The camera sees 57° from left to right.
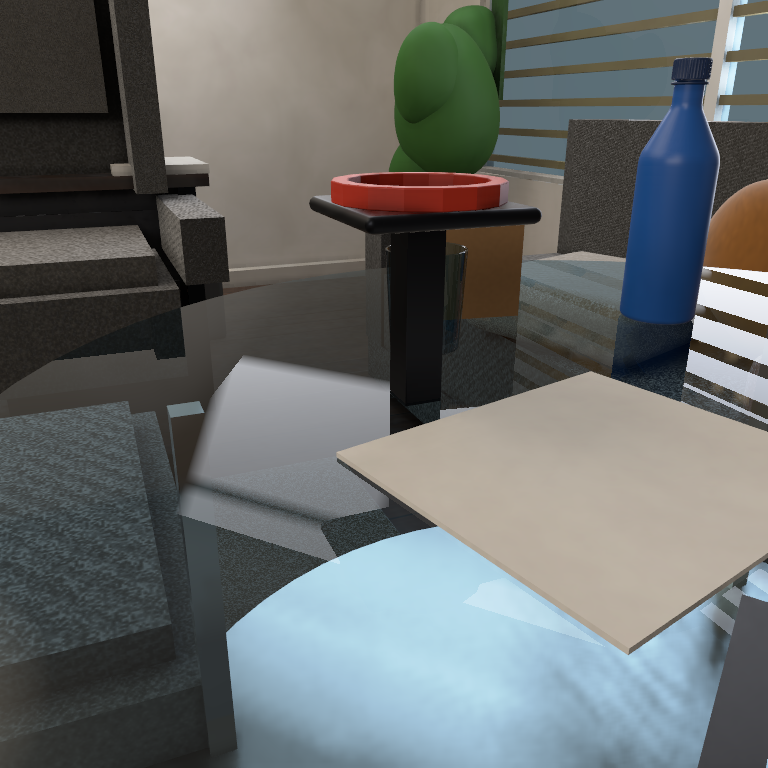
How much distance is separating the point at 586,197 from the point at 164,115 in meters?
2.250

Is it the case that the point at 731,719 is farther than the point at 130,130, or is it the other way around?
the point at 130,130

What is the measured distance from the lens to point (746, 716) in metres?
0.212

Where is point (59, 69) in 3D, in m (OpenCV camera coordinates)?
(-0.836, -0.810, 1.813)

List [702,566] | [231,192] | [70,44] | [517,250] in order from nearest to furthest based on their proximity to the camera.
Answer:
1. [702,566]
2. [517,250]
3. [70,44]
4. [231,192]

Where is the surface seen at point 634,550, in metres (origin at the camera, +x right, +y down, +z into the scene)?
(0.108, 0.072, 0.304)

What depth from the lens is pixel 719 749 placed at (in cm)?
20.1

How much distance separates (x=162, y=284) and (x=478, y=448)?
139.0cm

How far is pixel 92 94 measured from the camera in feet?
6.103

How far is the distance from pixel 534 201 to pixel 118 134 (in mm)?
1820

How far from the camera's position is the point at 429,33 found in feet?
8.873

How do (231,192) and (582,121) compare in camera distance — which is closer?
(582,121)

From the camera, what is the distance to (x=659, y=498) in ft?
1.131

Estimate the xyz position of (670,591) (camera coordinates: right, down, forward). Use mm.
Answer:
(113, 82, 278)

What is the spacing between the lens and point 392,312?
462mm

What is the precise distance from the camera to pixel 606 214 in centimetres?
231.8

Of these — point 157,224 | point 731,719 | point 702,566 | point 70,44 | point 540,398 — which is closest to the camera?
point 731,719

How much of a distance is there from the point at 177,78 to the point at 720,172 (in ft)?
8.872

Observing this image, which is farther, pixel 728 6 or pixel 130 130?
pixel 728 6

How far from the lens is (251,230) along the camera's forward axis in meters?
3.908

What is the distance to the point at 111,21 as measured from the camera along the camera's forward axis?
1863 mm

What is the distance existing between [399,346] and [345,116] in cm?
373.8

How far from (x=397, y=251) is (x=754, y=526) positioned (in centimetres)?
24.9
